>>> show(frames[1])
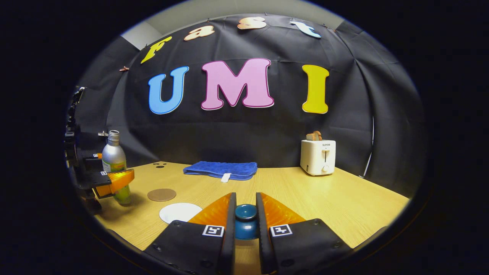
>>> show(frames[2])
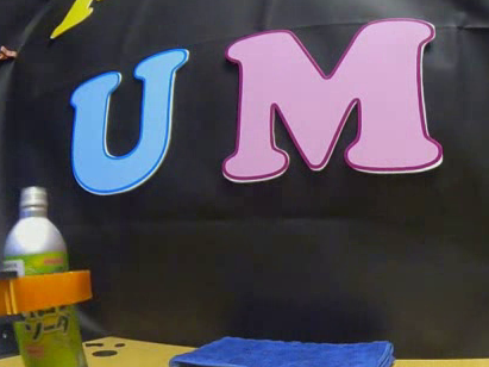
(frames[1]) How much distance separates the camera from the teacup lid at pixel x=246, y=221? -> The camera sees the teacup lid at pixel x=246, y=221 at a depth of 9.4cm.
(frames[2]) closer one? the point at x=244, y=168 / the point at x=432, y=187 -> The nearer to the camera, of the point at x=244, y=168 and the point at x=432, y=187, is the point at x=432, y=187.
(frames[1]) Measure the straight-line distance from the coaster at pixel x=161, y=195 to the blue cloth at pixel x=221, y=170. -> The coaster at pixel x=161, y=195 and the blue cloth at pixel x=221, y=170 are 32.6cm apart.
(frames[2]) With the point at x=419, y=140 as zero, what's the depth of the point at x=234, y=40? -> The distance from the camera to the point at x=234, y=40 exceeds that to the point at x=419, y=140 by 15.8cm.
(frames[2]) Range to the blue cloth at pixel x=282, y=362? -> The depth at the blue cloth at pixel x=282, y=362 is 55.9cm.
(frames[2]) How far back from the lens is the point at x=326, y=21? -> The camera sees the point at x=326, y=21 at a depth of 65.0cm.
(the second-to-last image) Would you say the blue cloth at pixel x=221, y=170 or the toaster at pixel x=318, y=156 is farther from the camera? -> Given the blue cloth at pixel x=221, y=170 and the toaster at pixel x=318, y=156, the farther one from the lens is the blue cloth.
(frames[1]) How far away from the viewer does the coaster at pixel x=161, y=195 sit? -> The coaster at pixel x=161, y=195 has a depth from the camera of 28.6cm.
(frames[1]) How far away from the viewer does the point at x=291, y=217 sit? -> The picture puts the point at x=291, y=217 at a depth of 8.0cm.
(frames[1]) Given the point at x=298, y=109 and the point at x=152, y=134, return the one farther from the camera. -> Of the point at x=298, y=109 and the point at x=152, y=134, the one sitting further away is the point at x=152, y=134.
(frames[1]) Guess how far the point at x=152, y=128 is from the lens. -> The point at x=152, y=128 sits 65.3cm from the camera.
